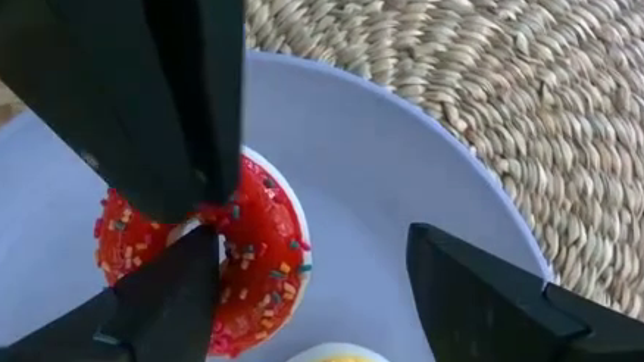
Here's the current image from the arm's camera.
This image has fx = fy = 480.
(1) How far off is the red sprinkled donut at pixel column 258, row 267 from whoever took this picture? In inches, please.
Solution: About 3.9 in from the camera.
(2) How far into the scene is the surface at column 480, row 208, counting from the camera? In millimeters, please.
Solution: 154 mm from the camera.
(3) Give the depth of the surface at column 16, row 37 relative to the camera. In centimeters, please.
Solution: 5.2 cm from the camera.
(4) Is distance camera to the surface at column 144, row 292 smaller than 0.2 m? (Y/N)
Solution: Y
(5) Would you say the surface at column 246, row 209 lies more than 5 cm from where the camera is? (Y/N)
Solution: Y
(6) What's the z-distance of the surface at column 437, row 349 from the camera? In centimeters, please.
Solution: I'd say 9.5 cm.
